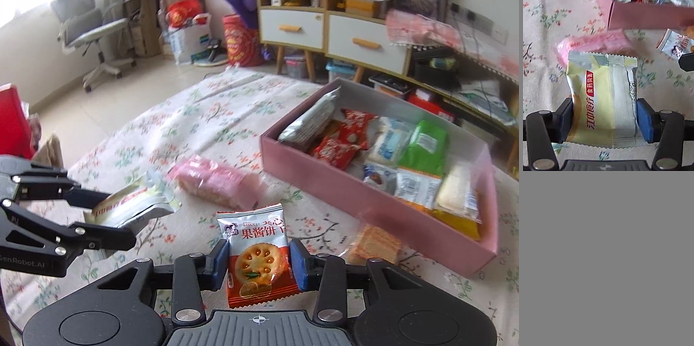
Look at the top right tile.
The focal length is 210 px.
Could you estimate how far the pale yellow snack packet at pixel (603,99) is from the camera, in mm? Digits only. 145
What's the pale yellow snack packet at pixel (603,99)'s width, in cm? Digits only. 4.5
